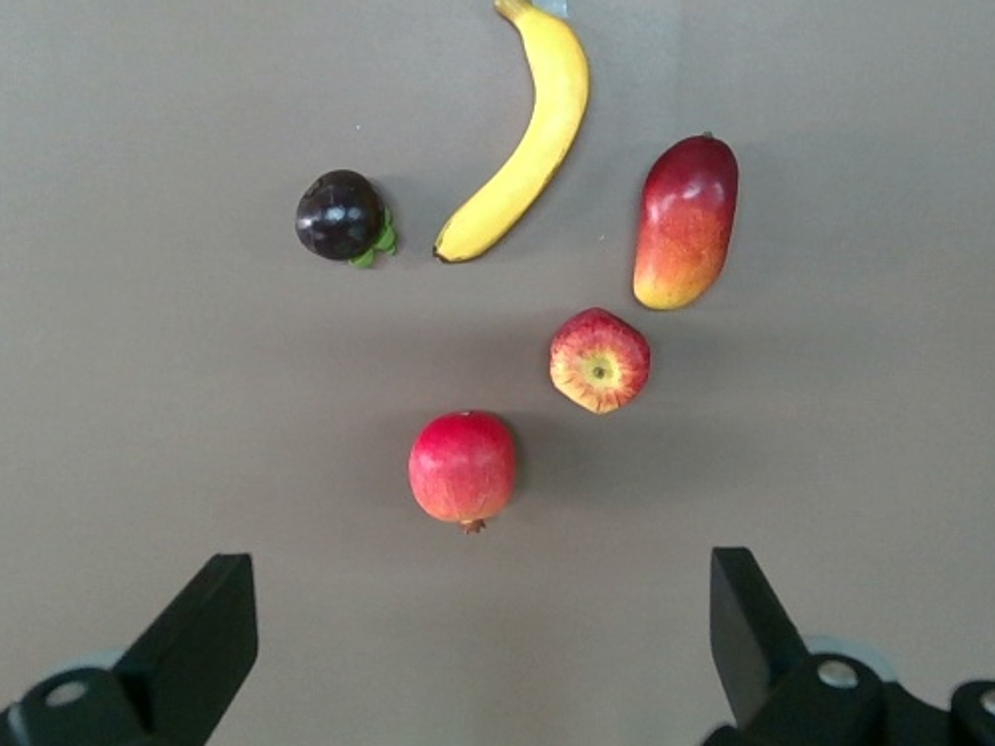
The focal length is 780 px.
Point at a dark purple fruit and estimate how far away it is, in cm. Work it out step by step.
Pixel: (341, 216)
Endpoints: (298, 217), (389, 217)
Apparent size = 389 - 298 = 91 px
Physical size ≈ 6.1 cm
Distance from the camera = focal length · physical size / apparent size = 780 · 6.1 / 91 = 52.3 cm
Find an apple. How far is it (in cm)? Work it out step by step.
Pixel: (599, 356)
Endpoints: (556, 333), (641, 389)
Apparent size = √((641 - 556)² + (389 - 333)²) = 102 px
Physical size ≈ 6.9 cm
Distance from the camera = focal length · physical size / apparent size = 780 · 6.9 / 102 = 52.8 cm
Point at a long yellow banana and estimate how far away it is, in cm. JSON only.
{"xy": [487, 216], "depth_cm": 52.9}
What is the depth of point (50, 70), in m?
0.558
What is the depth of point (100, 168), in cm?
56.9
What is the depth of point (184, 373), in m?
0.593
